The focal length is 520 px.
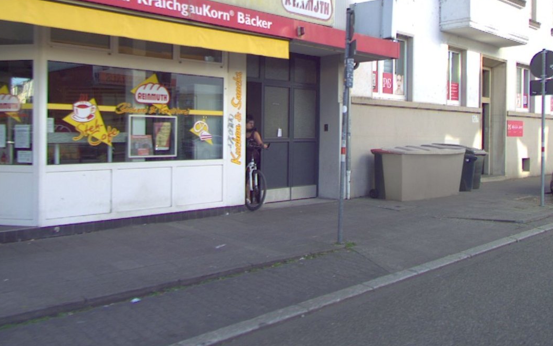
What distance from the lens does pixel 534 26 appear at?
18.6 m

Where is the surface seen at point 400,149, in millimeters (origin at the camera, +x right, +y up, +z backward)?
(2606, 480, -11310)

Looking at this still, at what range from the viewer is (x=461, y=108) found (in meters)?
15.0

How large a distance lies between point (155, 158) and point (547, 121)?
15.7 metres

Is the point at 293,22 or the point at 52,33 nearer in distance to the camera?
the point at 52,33

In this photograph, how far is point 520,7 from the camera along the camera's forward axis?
15.6 m

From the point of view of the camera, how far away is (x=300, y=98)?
11255mm

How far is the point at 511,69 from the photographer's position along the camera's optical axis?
17.3m

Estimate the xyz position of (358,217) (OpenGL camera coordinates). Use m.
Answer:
(1.35, -0.71, -8.98)

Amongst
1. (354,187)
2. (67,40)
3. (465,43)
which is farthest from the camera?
(465,43)

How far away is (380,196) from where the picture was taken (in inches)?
450

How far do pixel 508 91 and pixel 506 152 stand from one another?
1901mm

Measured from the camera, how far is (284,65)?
1065 cm

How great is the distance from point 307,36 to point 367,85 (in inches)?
145

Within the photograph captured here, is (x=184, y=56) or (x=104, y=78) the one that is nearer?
(x=184, y=56)

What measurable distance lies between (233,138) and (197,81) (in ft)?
4.63

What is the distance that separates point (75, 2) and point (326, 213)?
212 inches

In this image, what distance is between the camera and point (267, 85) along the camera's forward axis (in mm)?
10302

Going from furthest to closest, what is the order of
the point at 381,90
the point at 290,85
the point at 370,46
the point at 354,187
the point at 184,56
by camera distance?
the point at 381,90, the point at 354,187, the point at 290,85, the point at 370,46, the point at 184,56

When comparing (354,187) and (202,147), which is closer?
(202,147)

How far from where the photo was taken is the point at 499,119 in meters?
17.5

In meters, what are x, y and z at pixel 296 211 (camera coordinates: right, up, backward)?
(0.33, -0.65, -9.26)

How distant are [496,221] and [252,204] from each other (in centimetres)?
419
